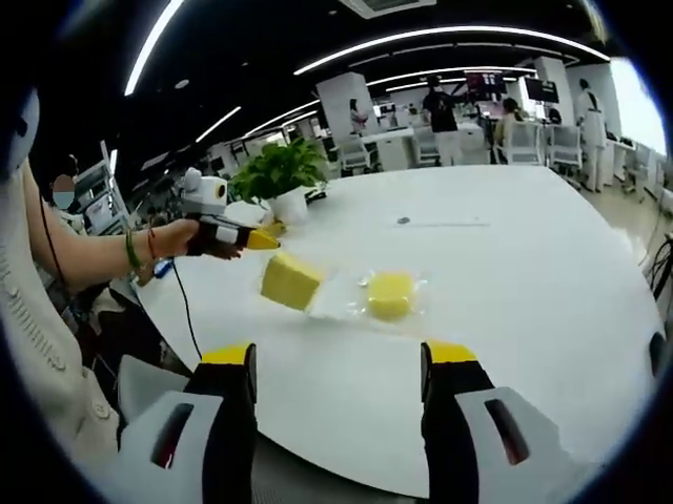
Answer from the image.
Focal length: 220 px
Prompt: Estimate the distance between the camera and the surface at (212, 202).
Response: 1.0 ft

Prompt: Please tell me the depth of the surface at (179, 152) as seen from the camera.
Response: 14.1 ft

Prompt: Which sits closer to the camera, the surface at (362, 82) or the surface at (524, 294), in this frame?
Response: The surface at (524, 294)

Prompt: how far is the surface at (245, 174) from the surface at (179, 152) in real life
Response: 18.6 ft

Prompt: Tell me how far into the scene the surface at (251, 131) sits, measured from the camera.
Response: 16.1 ft

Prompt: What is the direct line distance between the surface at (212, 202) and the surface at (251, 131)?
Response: 19.2 ft

